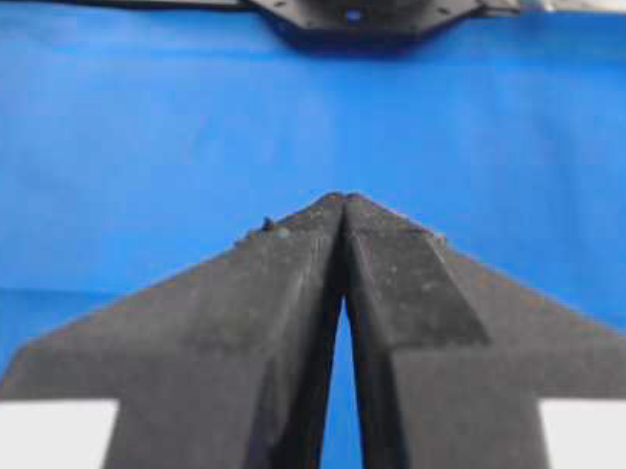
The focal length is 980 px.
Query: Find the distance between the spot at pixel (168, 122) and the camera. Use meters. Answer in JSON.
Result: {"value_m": 0.644}
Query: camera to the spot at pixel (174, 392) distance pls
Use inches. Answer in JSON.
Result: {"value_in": 2.4}
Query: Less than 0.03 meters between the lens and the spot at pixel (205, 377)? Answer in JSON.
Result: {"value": false}
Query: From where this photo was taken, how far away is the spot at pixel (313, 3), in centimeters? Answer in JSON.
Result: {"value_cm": 73.2}
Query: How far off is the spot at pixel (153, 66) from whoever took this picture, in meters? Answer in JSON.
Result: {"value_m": 0.692}
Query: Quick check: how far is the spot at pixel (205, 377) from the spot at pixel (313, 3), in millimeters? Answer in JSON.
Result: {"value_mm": 694}
